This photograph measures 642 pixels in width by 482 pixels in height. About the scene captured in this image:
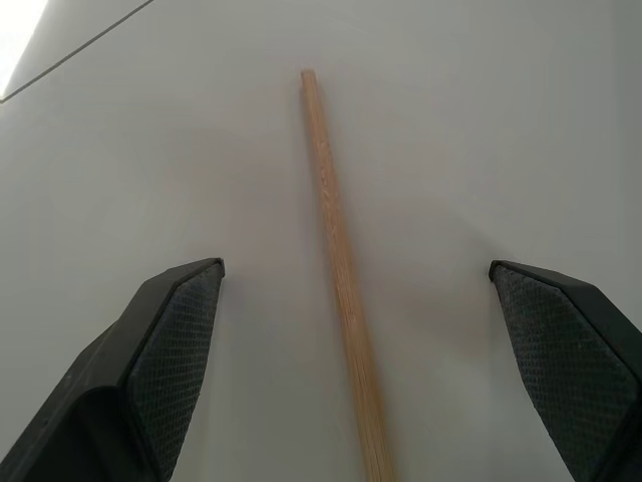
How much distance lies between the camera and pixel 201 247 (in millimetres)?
105

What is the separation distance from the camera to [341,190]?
0.11 meters

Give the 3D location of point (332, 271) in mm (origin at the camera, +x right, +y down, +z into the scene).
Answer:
(3, 7, 101)

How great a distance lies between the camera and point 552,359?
7.5cm

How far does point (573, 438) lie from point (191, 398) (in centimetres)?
6.9

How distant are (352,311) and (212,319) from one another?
0.03m

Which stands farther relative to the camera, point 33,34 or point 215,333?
point 33,34

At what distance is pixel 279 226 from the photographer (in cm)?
10.5

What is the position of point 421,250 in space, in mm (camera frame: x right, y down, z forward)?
(26, 2, 102)

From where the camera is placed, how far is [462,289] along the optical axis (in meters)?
0.10

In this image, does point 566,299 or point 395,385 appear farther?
point 395,385

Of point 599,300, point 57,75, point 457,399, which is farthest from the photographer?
point 57,75

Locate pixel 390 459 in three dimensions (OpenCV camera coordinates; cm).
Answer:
(1.5, 4.7, 8.6)

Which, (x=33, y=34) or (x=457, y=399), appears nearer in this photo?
(x=457, y=399)

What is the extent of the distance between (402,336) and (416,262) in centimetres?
1.9

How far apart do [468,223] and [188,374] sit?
0.08 metres

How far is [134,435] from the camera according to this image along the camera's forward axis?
0.06 meters

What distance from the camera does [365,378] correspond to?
3.55 inches

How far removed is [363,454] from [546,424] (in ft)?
0.12

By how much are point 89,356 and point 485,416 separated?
3.19 inches

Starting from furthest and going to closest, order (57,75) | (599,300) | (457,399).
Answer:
1. (57,75)
2. (457,399)
3. (599,300)

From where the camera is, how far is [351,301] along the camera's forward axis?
0.10 m

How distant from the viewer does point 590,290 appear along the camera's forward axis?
0.235 ft
